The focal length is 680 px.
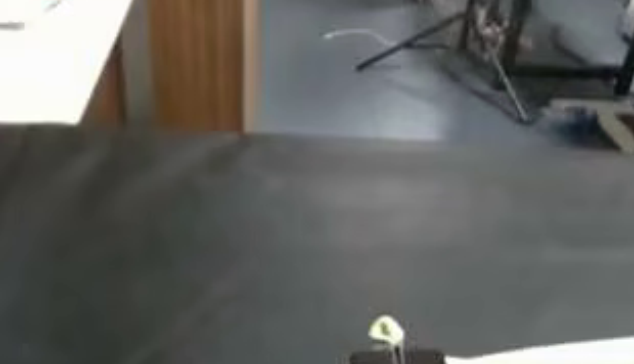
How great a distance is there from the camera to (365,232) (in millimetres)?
416

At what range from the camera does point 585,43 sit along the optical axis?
279.1 centimetres

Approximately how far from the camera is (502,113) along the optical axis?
7.246 ft

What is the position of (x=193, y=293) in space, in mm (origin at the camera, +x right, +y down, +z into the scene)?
(-65, 59, 363)

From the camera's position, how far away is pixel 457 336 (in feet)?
1.156

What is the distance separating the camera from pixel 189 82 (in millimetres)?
1041

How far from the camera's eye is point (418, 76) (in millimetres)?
2379

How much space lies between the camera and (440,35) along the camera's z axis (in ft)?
8.828

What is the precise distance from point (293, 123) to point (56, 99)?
1.551 meters

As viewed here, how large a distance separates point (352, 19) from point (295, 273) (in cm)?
248.7

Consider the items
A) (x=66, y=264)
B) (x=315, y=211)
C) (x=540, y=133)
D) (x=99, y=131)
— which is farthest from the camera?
(x=540, y=133)

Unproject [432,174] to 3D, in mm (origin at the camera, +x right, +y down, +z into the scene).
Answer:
(82, -5, 472)

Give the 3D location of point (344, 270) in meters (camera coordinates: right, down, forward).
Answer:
(0.016, 0.051, 0.385)

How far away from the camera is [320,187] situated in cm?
44.9

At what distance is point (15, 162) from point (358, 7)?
2.580 metres

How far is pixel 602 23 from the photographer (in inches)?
118.64

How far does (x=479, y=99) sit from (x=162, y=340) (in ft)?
6.805

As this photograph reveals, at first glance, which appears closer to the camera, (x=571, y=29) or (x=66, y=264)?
(x=66, y=264)

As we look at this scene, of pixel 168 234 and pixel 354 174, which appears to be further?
pixel 354 174

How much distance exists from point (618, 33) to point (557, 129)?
1.107 metres

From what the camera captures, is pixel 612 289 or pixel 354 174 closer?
pixel 612 289

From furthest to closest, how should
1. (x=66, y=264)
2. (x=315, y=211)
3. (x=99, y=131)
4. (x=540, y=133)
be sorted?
(x=540, y=133), (x=99, y=131), (x=315, y=211), (x=66, y=264)

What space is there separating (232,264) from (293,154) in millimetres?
120
